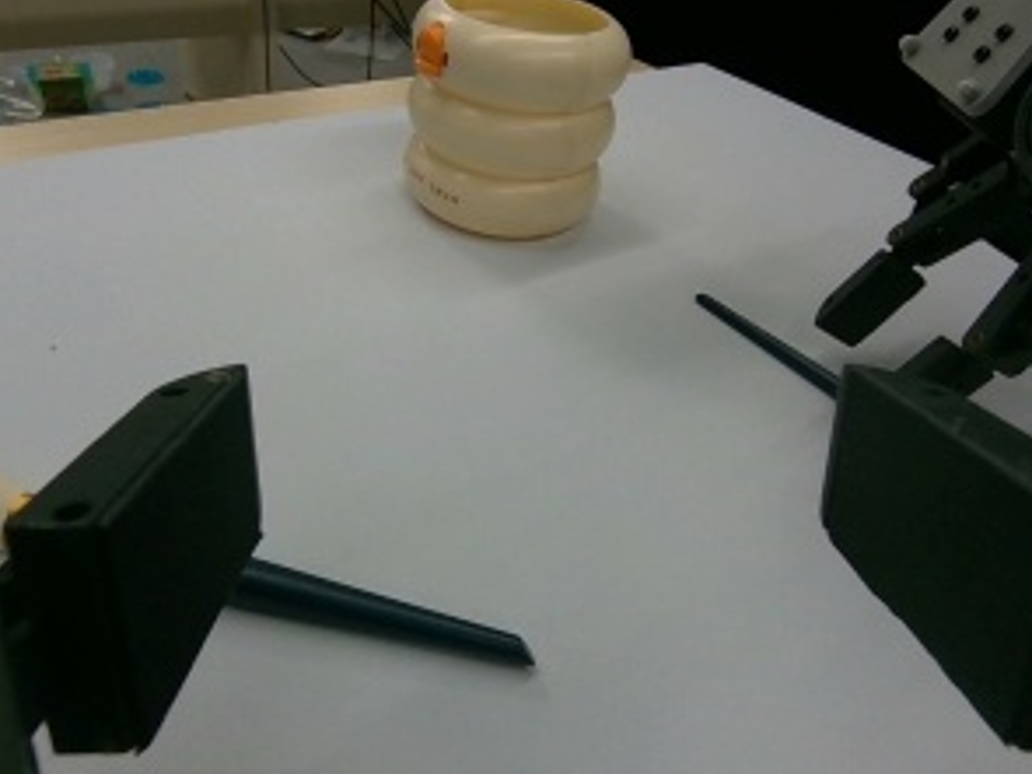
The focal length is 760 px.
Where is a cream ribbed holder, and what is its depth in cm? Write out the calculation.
Pixel: (512, 106)
Endpoints: (410, 102), (615, 123)
Apparent size = √((615 − 410)² + (123 − 102)²) = 206 px
True size ≈ 9.7 cm
Distance = focal length × true size ÷ apparent size = 760 × 9.7 ÷ 206 = 35.8 cm
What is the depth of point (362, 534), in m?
0.230
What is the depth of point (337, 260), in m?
0.347
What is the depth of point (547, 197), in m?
0.364
